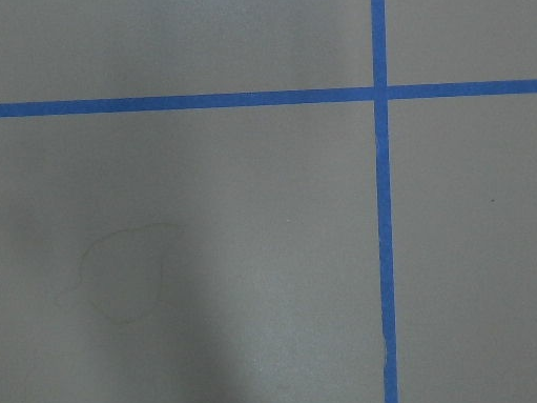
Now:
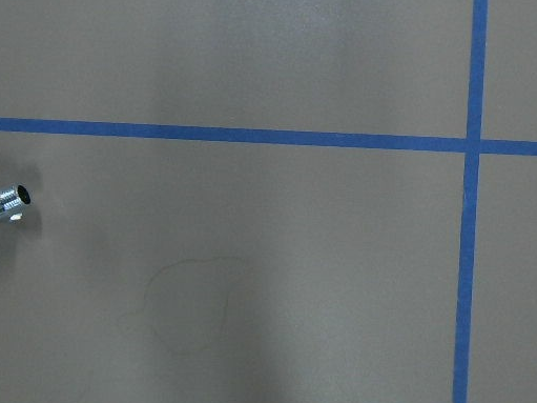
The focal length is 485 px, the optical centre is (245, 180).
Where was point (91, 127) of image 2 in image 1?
[6, 109]
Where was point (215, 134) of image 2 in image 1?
[133, 104]
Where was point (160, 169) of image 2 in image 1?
[81, 145]
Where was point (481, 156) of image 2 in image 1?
[389, 102]
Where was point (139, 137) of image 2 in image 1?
[56, 114]
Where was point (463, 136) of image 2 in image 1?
[371, 84]
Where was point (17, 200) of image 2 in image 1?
out of view
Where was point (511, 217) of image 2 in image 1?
[421, 157]
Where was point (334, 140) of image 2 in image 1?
[250, 99]
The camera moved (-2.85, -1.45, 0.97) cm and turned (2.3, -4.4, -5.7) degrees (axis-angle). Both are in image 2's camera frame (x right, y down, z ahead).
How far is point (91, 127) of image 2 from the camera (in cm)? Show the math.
Same point in image 1: (6, 109)
Lens distortion: small
Corrected for the turn = (6, 109) rotated by (-2.3, 4.4, 5.7) degrees = (59, 110)
Disparity in x = 59 - 91 = -32 px
Pixels from centre = 59 - 245 = -186 px
Depth = (focal length · move right - pixels from centre · move ahead) / disparity = (485 · (-2.85) - (-186) · 0.97) / (-32) = (-1382.25 - (-180.42)) / (-32) = -1201.83 / (-32) = 37.6 cm
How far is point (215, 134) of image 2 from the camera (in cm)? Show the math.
Same point in image 1: (133, 104)
Lens distortion: small
Corrected for the turn = (133, 104) rotated by (-2.3, 4.4, 5.7) degrees = (179, 116)
Disparity in x = 179 - 215 = -36 px
Pixels from centre = 179 - 245 = -66 px
Depth = (focal length · move right - pixels from centre · move ahead) / disparity = (485 · (-2.85) - (-66) · 0.97) / (-36) = (-1382.25 - (-64.02)) / (-36) = -1318.23 / (-36) = 36.6 cm
